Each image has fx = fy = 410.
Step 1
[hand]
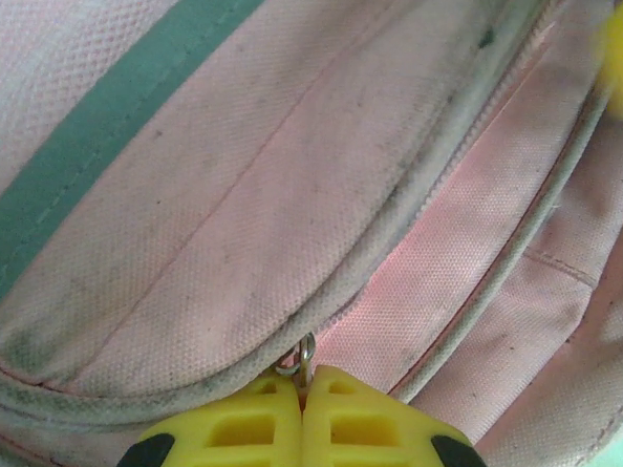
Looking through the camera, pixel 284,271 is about 3 inches away.
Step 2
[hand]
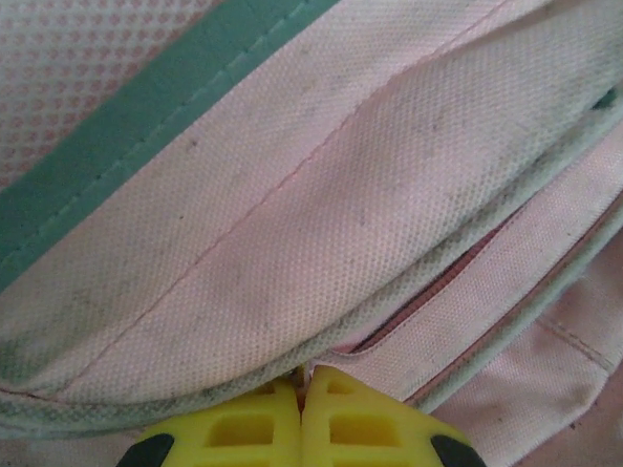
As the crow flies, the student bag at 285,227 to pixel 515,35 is 2 inches.
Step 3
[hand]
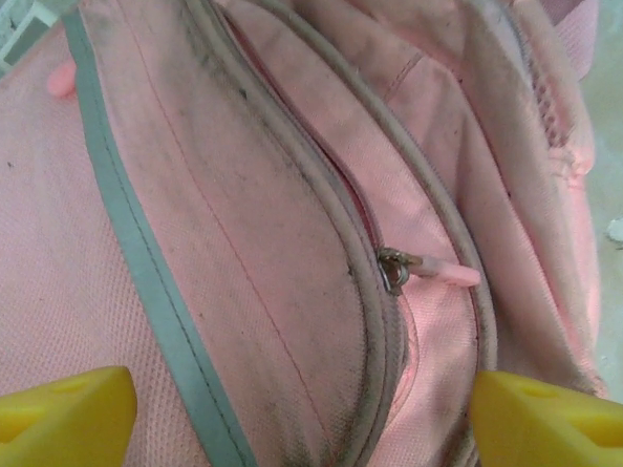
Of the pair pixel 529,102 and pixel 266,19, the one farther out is pixel 266,19.
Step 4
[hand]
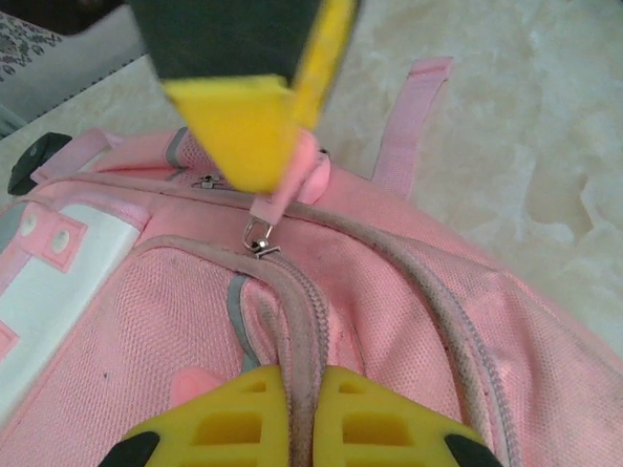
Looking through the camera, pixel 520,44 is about 10 inches away.
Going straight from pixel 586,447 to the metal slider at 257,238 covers 4 inches.
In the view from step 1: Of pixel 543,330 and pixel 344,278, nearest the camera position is pixel 344,278.
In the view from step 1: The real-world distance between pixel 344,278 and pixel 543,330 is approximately 3 inches.
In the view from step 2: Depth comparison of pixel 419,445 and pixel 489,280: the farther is pixel 489,280.
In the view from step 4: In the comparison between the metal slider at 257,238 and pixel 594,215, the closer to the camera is the metal slider at 257,238.
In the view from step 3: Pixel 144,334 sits 4 inches from the camera.
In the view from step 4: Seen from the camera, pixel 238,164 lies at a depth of 5 inches.
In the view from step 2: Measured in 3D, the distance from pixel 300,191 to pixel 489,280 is 2 inches.
